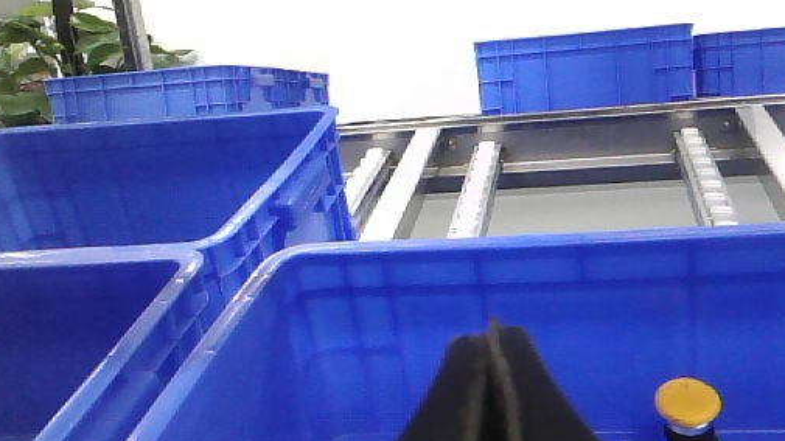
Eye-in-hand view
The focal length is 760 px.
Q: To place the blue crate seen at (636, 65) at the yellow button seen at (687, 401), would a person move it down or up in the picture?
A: Down.
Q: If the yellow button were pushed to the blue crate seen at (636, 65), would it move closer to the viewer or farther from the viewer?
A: Farther.
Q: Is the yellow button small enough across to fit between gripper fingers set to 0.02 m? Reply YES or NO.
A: NO.
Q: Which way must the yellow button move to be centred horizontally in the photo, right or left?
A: Left.
